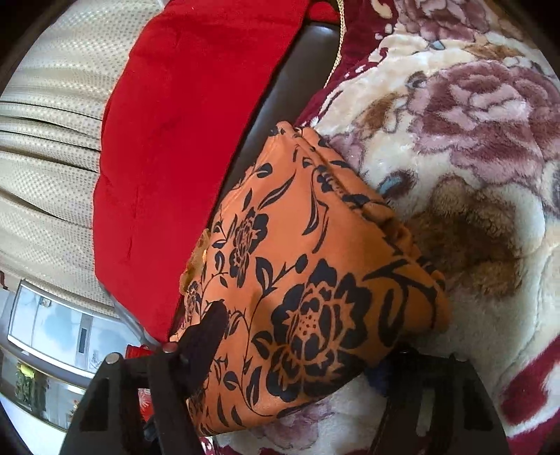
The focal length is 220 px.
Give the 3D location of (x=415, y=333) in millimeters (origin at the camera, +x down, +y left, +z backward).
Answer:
(34, -51, -68)

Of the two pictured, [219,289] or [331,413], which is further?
[219,289]

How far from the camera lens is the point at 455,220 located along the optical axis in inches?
3.23

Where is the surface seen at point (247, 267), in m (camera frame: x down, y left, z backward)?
(0.018, 0.028, -0.167)

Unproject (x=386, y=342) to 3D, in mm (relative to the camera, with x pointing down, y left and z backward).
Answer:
(38, -40, -70)

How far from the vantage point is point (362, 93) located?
176 mm

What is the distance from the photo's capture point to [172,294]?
598mm

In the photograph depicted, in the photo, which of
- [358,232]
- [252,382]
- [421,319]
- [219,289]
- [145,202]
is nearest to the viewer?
[421,319]

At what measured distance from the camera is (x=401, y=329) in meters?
0.068

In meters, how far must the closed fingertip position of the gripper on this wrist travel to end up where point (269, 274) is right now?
0.024

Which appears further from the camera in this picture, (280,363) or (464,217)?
(280,363)

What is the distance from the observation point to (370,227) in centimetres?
9.4

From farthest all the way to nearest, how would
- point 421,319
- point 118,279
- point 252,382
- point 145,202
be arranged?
point 118,279, point 145,202, point 252,382, point 421,319

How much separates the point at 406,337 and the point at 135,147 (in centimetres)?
62.8

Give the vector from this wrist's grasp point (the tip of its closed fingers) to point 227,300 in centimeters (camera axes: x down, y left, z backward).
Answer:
(1.2, 5.0, -5.0)

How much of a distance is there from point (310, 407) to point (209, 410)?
11.0 centimetres

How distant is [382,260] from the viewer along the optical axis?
81 millimetres

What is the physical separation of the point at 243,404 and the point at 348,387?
2.97 inches

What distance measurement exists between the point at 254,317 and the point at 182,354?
0.236 feet

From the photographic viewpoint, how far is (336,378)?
8.0 cm

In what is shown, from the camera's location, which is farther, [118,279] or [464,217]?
[118,279]

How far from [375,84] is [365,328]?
22.5cm

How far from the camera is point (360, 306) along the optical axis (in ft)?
0.265

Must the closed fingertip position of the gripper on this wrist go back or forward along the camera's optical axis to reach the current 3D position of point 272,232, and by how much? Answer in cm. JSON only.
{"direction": "forward", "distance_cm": 2.4}

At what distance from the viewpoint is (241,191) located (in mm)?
226

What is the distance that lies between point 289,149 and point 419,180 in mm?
113

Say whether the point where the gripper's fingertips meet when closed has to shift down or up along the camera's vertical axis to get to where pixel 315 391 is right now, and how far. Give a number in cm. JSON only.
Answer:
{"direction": "down", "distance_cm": 3.5}
